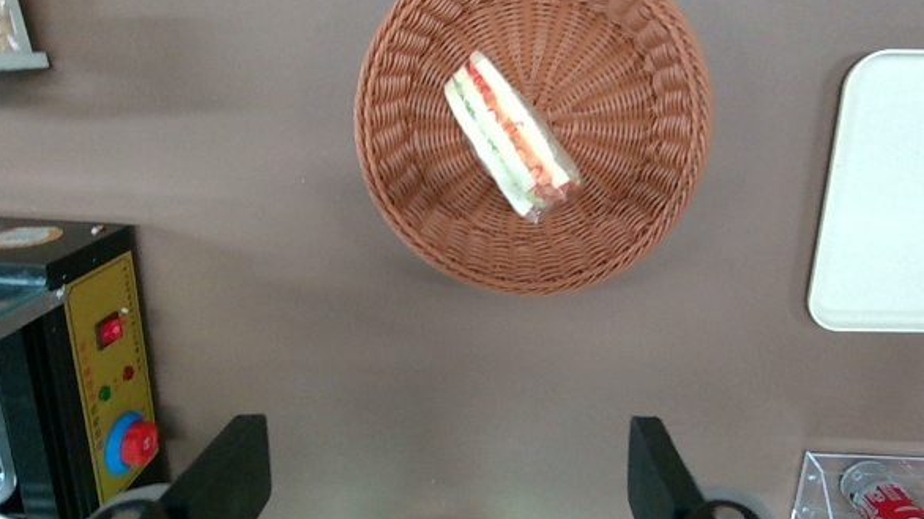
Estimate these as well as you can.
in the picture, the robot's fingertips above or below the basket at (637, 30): Below.
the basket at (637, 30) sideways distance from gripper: 12.9 cm to the right.
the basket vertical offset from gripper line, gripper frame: 15.7 cm up.
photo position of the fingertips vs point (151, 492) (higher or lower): Higher.
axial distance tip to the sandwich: 31.9 cm.
